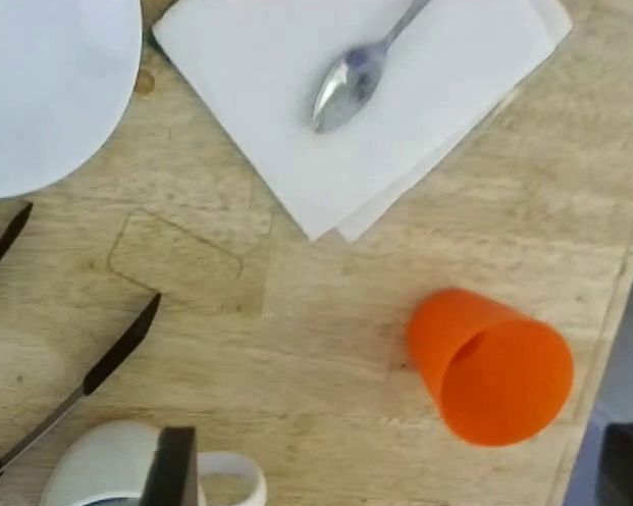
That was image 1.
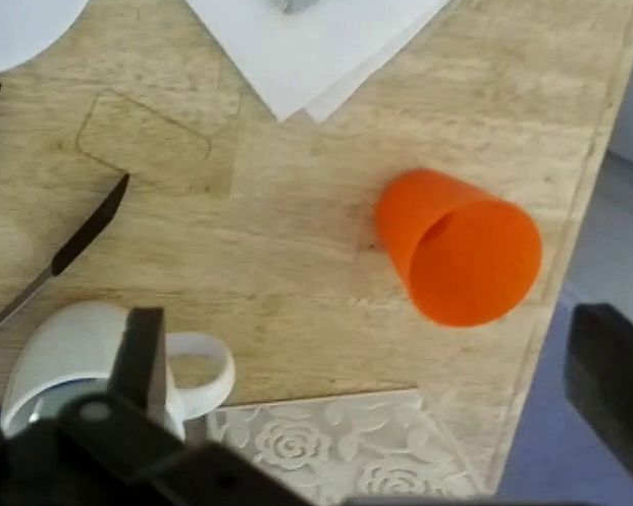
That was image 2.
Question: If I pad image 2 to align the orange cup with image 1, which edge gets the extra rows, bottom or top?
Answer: top

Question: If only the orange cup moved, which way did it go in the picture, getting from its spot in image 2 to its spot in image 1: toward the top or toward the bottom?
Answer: toward the bottom

